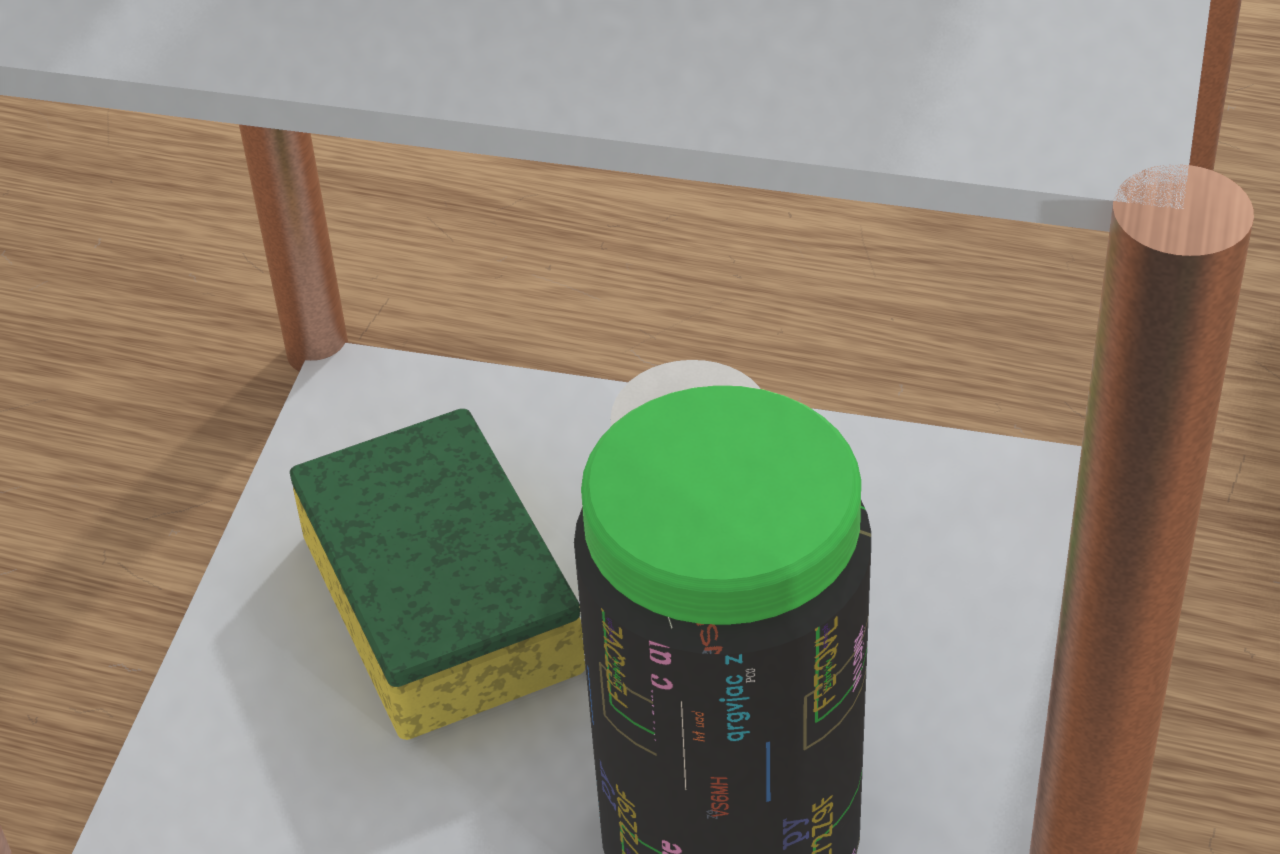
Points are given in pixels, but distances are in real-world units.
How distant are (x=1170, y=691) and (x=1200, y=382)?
1.074ft

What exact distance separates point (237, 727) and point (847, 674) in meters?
0.20

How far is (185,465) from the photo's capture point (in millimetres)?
760

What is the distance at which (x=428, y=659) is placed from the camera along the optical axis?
655 mm

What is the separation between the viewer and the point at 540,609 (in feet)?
2.18

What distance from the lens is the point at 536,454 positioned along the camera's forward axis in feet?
2.46

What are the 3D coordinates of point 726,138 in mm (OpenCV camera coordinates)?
(13, -45, 375)

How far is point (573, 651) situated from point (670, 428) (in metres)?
0.14

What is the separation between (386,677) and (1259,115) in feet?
1.29

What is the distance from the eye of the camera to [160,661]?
2.317ft

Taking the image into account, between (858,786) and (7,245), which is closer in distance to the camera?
(858,786)

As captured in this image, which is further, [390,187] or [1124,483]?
[390,187]

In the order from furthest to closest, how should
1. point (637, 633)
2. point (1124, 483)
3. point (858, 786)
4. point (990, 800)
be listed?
1. point (990, 800)
2. point (858, 786)
3. point (637, 633)
4. point (1124, 483)

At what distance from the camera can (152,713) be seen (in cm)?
68.5

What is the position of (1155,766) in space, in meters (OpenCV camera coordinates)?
(0.141, 0.093, 0.666)

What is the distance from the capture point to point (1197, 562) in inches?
28.16

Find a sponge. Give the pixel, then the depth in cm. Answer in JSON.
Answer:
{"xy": [438, 572], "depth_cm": 67.6}

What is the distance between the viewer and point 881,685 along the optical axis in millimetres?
681
